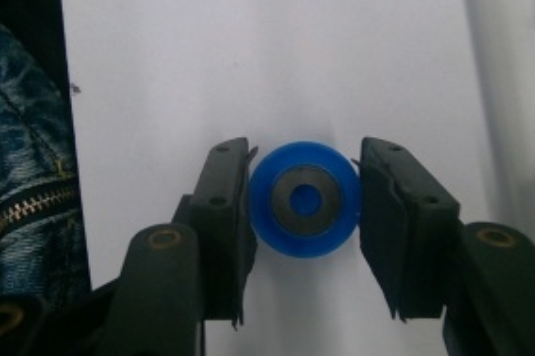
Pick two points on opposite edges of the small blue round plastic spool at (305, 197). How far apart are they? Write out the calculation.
Physical span ≈ 2.6 cm
Endpoints: (305, 142), (305, 257)
Span in pixels = 257 - 142 = 115 px
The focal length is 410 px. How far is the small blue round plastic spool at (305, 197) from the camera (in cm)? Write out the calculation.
Depth = focal length · physical span / span in pixels = 410 · 2.6 / 115 = 9.3 cm
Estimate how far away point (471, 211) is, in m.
0.117
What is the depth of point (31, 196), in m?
0.147
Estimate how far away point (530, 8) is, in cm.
12.1
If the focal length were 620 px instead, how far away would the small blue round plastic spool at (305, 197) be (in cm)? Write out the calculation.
Depth = focal length · physical span / span in pixels = 620 · 2.6 / 115 = 14.0 cm
